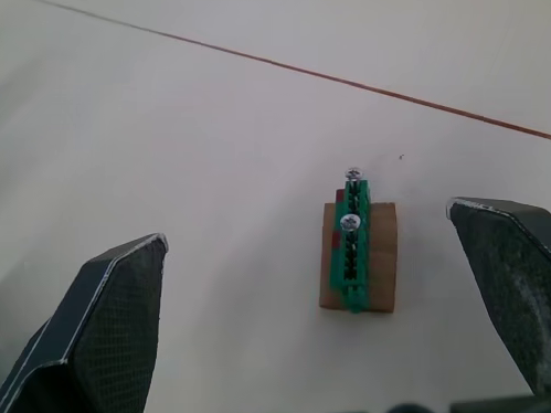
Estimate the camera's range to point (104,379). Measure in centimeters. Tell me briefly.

Measured from the camera, point (104,379) is 6.6 centimeters away.

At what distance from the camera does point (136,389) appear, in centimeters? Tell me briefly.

From the lens, point (136,389) is about 7.6 centimeters away.

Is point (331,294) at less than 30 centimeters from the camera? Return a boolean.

True

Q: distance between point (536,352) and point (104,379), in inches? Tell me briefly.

Point (104,379) lies at a distance from point (536,352) of about 2.7 inches.

